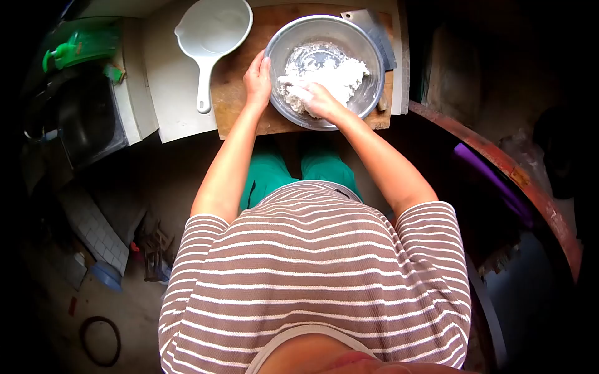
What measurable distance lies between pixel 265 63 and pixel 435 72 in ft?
2.190

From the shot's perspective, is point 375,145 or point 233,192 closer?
point 375,145

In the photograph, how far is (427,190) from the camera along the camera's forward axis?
279mm

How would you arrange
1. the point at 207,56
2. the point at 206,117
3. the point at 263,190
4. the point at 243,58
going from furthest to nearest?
1. the point at 263,190
2. the point at 206,117
3. the point at 243,58
4. the point at 207,56

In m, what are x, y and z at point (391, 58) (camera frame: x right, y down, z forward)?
(0.265, -0.379, 0.384)

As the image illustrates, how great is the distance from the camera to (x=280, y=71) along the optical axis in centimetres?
40.6

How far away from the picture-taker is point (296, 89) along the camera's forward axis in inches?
13.52

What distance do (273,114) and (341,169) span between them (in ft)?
0.915

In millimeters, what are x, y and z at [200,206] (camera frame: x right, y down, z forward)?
(-162, 20, 302)

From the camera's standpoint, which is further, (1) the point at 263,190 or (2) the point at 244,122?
(1) the point at 263,190

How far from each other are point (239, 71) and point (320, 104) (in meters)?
0.255

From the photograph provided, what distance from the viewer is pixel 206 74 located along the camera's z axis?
32.3 cm

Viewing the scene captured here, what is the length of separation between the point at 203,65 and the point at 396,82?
1.754ft

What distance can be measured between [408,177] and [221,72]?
49.2cm

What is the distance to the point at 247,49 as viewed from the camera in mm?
373

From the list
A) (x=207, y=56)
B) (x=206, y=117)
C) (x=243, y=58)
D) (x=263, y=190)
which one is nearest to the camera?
(x=207, y=56)

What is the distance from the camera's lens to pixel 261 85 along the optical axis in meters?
0.338

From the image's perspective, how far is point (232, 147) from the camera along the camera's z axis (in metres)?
0.336

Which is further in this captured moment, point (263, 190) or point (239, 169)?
point (263, 190)

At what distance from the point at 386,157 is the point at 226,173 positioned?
282 mm

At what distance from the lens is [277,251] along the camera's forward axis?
8.48 inches

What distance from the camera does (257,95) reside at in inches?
13.61

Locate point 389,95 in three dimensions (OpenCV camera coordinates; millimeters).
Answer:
(271, -287, 454)
